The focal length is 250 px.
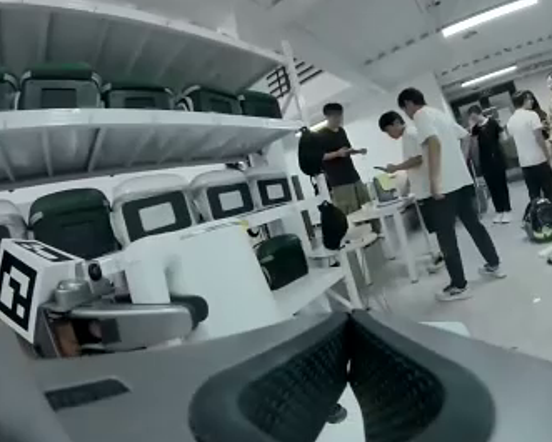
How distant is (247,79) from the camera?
149.3 cm

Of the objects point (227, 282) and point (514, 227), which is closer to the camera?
point (227, 282)

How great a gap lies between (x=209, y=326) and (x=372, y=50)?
13.581ft

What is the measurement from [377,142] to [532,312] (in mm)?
3968

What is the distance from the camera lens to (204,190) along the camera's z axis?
3.655 feet

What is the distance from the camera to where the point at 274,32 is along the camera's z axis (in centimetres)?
223.3

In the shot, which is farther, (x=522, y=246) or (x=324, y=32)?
(x=324, y=32)

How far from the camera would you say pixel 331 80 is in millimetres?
4062

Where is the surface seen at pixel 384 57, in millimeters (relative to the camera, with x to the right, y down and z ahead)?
(1594, -2627, 3256)

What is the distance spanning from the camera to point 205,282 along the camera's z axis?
27.7cm

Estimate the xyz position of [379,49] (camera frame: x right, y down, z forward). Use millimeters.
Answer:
(1409, -2589, 3034)

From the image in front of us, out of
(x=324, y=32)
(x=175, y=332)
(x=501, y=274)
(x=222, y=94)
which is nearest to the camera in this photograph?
(x=175, y=332)

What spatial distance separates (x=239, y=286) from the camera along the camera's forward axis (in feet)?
0.995

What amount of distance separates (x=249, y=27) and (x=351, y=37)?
1.456 metres

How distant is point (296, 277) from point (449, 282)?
1393mm

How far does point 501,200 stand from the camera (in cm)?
254.9

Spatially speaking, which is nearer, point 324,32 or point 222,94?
point 222,94

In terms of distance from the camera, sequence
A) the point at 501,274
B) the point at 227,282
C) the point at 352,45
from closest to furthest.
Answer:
the point at 227,282, the point at 501,274, the point at 352,45

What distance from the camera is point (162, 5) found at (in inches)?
68.89

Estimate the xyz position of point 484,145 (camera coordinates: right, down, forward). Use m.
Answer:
(2.719, -0.974, 2.488)

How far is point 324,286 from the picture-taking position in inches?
49.37

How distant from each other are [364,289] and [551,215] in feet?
6.574

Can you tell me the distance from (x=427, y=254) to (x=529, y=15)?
4118 millimetres
